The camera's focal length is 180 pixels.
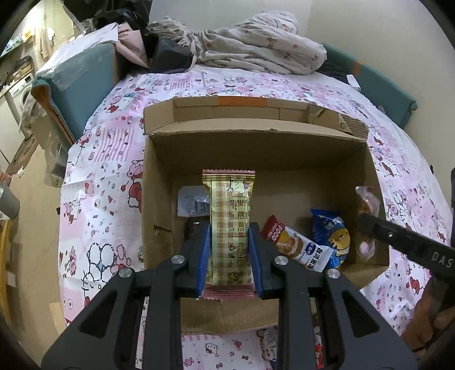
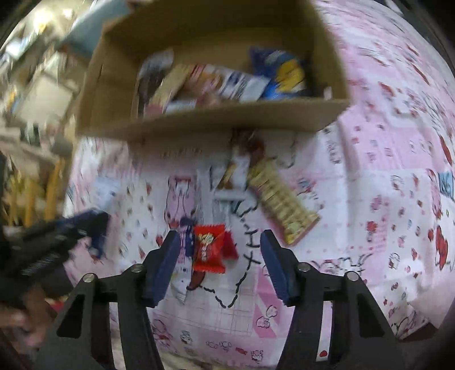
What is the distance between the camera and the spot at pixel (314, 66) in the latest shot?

Approximately 0.128m.

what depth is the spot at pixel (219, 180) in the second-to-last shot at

Looks like 0.126m.

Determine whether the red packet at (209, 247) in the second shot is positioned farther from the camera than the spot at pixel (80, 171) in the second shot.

No.

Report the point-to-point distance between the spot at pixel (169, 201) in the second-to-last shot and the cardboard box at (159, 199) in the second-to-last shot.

Roughly 0.045m.

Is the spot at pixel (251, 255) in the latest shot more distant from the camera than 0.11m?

Yes.

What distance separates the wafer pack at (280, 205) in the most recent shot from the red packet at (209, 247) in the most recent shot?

I get 0.072m.

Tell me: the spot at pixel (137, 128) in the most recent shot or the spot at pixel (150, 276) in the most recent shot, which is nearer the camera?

The closer one is the spot at pixel (150, 276) in the most recent shot.

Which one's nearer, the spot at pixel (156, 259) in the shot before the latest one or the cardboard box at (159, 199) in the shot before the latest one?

That's the spot at pixel (156, 259) in the shot before the latest one.

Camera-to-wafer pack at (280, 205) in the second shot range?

Somewhere near 0.149m.

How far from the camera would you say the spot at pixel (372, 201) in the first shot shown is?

Approximately 0.128m.

